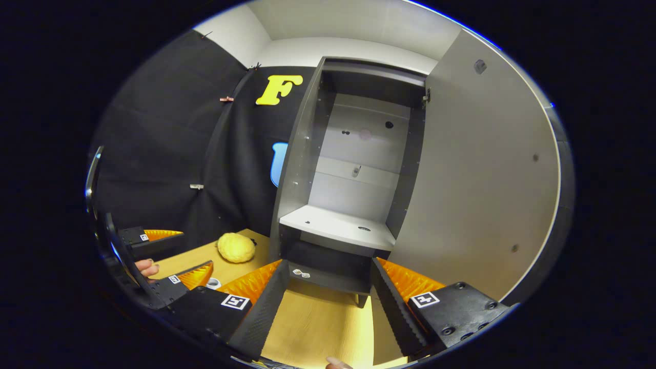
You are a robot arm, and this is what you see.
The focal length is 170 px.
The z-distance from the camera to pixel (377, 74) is 380 millimetres.
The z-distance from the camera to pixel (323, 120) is 568 millimetres.
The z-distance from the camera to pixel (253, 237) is 777 millimetres.
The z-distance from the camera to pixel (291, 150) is 393 millimetres.
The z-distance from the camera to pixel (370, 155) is 631 millimetres.
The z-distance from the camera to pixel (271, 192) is 814 millimetres.
